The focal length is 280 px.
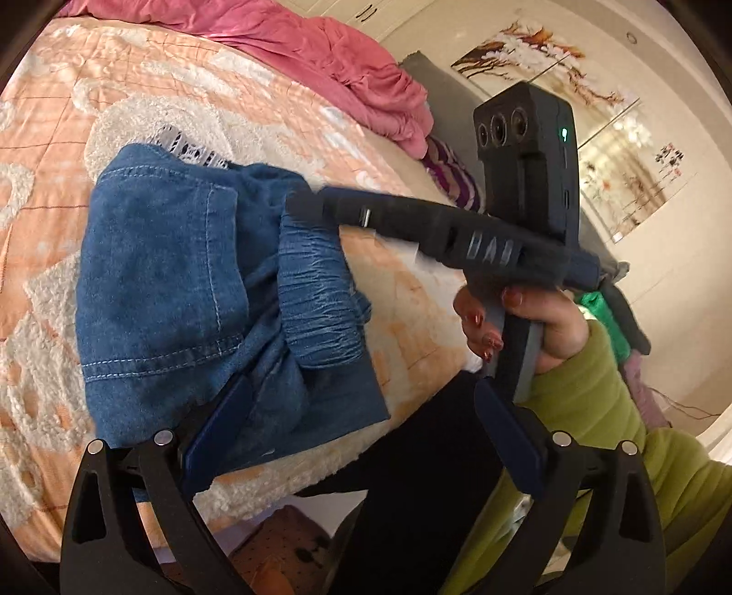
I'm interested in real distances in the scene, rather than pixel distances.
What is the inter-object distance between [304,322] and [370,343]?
0.114 metres

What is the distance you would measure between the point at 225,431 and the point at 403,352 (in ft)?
0.678

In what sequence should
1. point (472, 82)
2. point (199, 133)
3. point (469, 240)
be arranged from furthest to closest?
point (472, 82) → point (199, 133) → point (469, 240)

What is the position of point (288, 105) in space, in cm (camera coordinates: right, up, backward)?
(-14.1, 37.2, -42.7)

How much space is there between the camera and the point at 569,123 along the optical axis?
0.091 meters

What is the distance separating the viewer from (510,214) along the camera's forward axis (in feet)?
0.460

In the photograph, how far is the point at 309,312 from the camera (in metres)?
0.132

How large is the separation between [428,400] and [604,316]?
1.022 metres

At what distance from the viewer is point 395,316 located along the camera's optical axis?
0.950 ft

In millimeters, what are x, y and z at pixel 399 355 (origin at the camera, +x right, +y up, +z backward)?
(34, -51, -261)

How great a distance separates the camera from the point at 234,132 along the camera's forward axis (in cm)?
26.2

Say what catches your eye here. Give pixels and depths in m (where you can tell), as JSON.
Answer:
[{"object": "orange blanket", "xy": [68, 115]}, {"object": "ruched elastic waistband", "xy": [315, 293], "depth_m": 0.134}, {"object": "green sleeve", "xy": [594, 389]}]

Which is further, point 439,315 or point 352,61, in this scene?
point 352,61

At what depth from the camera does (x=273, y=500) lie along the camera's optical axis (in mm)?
134

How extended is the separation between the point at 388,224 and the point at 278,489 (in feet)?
0.524

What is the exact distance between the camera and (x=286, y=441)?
0.443 feet

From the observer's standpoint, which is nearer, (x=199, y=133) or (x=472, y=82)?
(x=199, y=133)

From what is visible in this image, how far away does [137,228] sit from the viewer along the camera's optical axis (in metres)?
0.086
